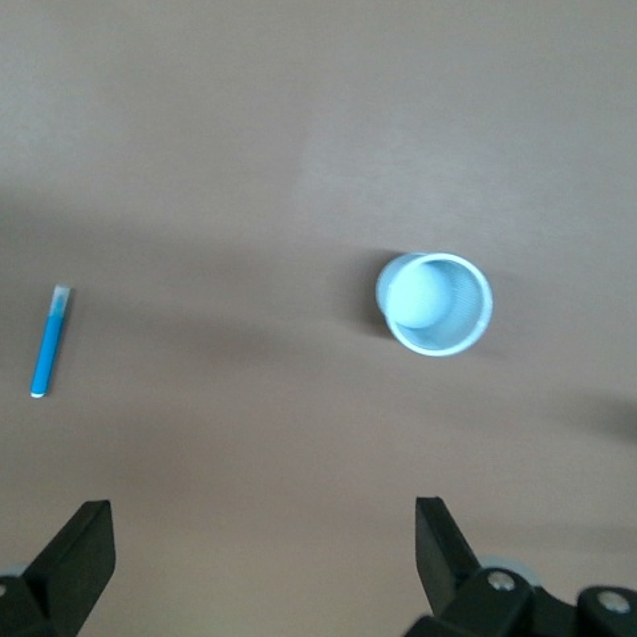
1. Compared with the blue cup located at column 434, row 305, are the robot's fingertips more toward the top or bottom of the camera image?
The robot's fingertips are nearer the bottom of the camera image than the blue cup located at column 434, row 305.
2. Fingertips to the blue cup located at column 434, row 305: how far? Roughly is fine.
I'd put it at 407 millimeters.
